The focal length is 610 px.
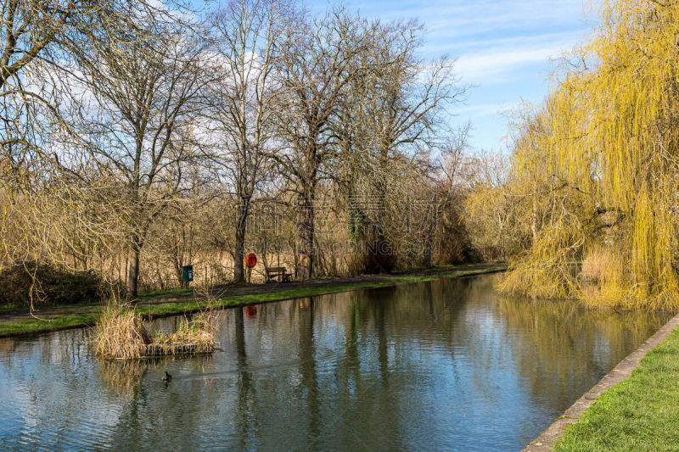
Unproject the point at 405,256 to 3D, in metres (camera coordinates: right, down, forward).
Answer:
(4.05, 1.88, 37.34)

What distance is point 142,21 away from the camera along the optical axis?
36.1ft

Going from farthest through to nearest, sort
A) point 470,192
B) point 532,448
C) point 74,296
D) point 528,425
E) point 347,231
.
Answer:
point 470,192 → point 347,231 → point 74,296 → point 528,425 → point 532,448

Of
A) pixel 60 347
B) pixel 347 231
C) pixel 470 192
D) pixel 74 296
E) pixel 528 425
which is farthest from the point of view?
pixel 470 192

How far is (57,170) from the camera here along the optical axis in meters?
9.15

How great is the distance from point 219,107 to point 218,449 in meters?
18.7

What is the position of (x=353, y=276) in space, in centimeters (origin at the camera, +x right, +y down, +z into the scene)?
(73, 266, 3170)

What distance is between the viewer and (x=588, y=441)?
5871 mm

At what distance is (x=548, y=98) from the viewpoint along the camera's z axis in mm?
20203

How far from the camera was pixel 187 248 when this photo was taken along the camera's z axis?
25266 millimetres

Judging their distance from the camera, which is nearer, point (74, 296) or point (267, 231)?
point (74, 296)

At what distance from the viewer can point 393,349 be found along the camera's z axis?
40.3 feet

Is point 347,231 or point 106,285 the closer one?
point 106,285

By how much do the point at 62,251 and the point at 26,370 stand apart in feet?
9.77

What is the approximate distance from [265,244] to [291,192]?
148 inches

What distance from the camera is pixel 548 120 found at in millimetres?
20094

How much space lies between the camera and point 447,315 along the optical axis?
1780 centimetres

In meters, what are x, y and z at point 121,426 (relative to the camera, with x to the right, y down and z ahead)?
(-2.65, 2.44, 7.39)

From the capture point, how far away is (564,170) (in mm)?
18578

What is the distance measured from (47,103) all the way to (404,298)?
15825 mm

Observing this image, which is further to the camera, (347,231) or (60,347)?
(347,231)

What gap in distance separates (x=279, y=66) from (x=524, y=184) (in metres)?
12.0

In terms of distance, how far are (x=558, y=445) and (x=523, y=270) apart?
15699 millimetres
